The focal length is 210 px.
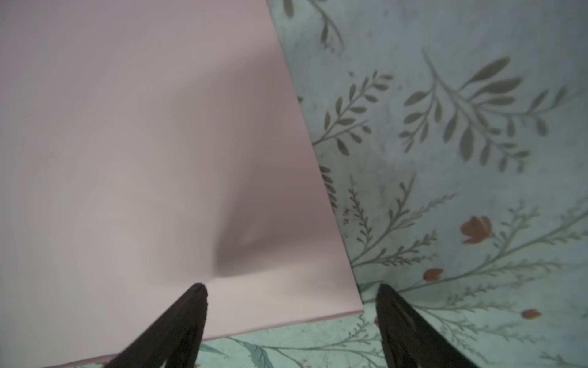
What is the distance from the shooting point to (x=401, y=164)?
0.081 meters

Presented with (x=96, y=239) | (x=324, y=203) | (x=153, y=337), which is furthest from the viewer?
(x=96, y=239)

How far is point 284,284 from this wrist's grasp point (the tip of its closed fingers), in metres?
0.011

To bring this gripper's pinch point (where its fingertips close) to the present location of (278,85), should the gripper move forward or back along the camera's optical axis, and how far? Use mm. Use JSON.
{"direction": "back", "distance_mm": 18}

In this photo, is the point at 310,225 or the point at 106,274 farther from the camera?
the point at 106,274

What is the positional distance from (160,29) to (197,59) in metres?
0.016

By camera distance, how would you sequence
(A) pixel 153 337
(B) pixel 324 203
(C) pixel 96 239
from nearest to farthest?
(A) pixel 153 337, (B) pixel 324 203, (C) pixel 96 239

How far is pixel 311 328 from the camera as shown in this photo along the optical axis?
0.368ft

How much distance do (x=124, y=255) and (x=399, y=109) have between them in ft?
0.486

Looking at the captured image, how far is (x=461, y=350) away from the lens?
105mm

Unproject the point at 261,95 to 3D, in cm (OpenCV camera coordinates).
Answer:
(-1.2, -3.0, 7.9)

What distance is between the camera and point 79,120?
0.091m

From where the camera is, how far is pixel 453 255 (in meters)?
0.090

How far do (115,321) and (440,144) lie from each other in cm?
19.7

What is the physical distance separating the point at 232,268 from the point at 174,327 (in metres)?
0.036

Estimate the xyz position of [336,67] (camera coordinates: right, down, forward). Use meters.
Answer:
(0.016, -0.038, 0.073)

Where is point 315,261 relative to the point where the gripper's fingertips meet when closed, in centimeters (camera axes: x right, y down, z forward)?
(1.1, -1.5, 0.3)

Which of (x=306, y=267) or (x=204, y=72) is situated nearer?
(x=204, y=72)

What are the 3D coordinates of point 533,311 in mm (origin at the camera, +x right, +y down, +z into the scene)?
(110, 55, 93)

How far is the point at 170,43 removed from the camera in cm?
7.7

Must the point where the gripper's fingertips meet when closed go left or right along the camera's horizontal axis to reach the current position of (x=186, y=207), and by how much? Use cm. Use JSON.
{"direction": "left", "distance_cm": 5.0}

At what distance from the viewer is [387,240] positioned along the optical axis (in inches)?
3.59

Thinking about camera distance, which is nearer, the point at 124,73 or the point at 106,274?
the point at 124,73

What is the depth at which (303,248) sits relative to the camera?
9.7cm

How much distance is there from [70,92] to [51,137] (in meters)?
0.025

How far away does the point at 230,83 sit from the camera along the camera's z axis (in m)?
0.079

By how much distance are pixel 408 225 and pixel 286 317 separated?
0.077 m
